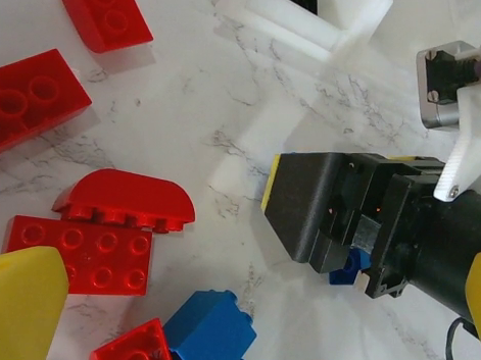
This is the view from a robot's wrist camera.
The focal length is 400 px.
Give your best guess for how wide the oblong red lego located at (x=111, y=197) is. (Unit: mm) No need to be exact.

roughly 25 millimeters

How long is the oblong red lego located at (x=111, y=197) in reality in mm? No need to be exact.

Estimated 62 millimeters.

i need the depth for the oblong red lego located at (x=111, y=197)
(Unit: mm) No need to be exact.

I'd say 185 millimeters.

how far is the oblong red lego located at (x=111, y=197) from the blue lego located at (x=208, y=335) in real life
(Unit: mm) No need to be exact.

Close to 84 millimeters.

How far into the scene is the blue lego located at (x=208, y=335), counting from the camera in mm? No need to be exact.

Around 198 millimeters.

